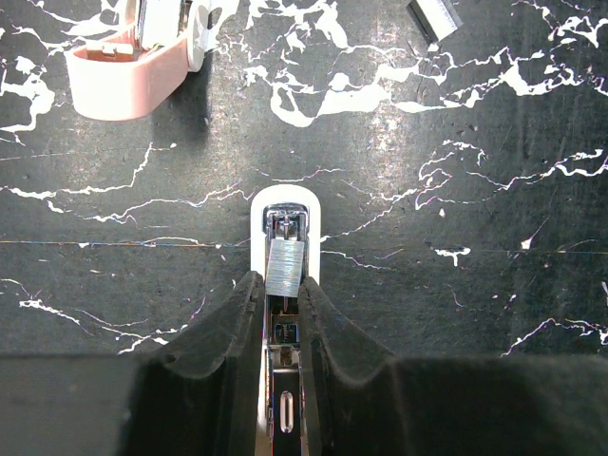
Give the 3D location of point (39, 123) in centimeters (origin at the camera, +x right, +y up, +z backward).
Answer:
(-11.3, 4.4, -17.0)

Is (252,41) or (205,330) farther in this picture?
(252,41)

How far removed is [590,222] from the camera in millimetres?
194

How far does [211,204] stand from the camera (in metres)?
0.179

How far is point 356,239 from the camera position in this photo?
186 millimetres

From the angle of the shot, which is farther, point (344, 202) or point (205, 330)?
point (344, 202)

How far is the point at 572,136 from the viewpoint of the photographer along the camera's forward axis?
189 mm

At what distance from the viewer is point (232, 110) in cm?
17.6

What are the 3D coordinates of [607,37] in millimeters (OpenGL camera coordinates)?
(134, 84, -186)

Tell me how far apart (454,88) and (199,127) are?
11.2 centimetres

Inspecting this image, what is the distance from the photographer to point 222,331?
9.0 cm

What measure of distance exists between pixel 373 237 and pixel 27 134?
157 millimetres

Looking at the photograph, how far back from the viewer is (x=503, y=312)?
19.5 centimetres

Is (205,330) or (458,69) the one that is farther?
(458,69)

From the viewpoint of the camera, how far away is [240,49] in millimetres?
174

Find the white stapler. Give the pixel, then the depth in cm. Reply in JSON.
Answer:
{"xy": [284, 211], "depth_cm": 16.6}

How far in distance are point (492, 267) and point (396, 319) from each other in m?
0.050

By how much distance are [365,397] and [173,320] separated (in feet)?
0.520
